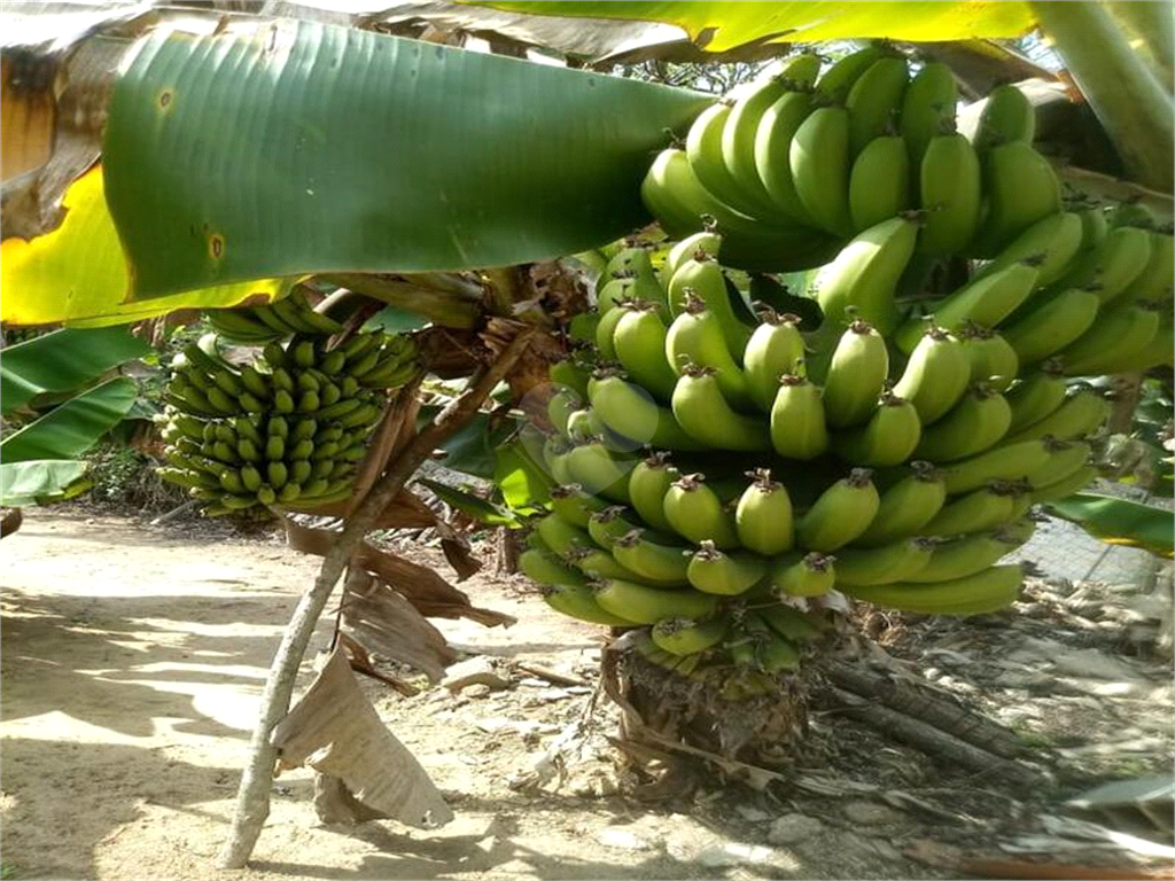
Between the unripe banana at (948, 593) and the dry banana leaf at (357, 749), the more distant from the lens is the dry banana leaf.
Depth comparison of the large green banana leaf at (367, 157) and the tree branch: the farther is the tree branch.
